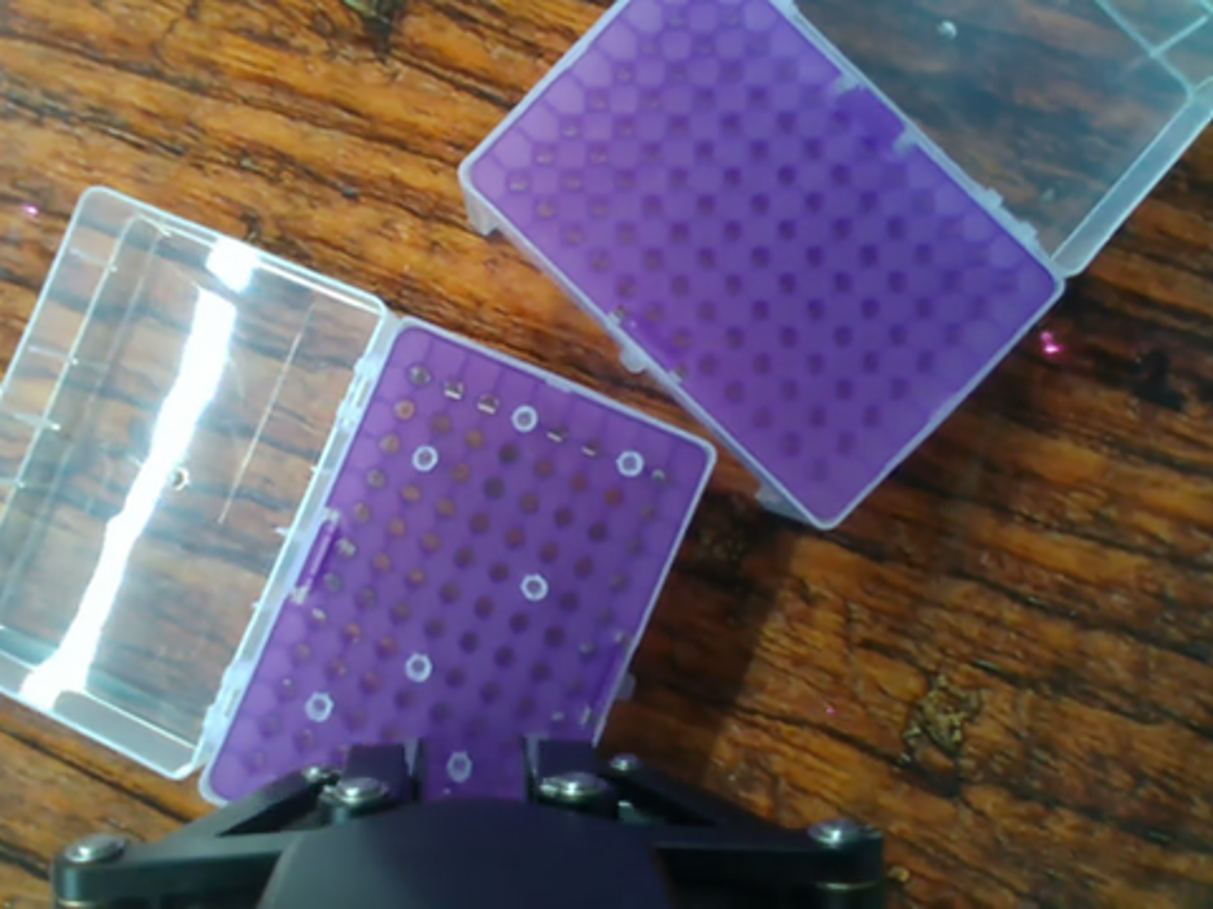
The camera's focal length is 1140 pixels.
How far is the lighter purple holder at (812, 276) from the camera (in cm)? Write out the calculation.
Actual span ≈ 12.2 cm
Edge pixels: (570, 53), (946, 412)
Apparent span = √((946 - 570)² + (412 - 53)²) = 520 px
Depth = focal length × actual span / apparent span = 1140 × 12.2 / 520 = 26.7 cm
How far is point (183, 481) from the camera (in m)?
0.309
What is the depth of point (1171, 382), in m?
0.314
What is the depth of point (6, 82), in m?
0.311
